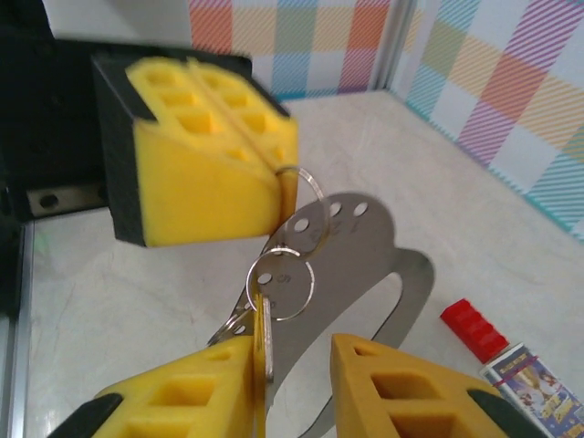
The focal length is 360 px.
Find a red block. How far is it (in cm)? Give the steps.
Position in the image: (461, 317)
Edge pixels: (463, 339), (484, 319)
Size in the image = √((484 − 463)² + (339 − 319)²) = 29 px
Physical size ≈ 3.2 cm
Depth = focal length × physical size ÷ size in the image = 360 × 3.2 ÷ 29 = 39.7 cm
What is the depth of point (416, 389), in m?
0.071
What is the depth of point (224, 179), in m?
0.085
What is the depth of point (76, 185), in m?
0.133
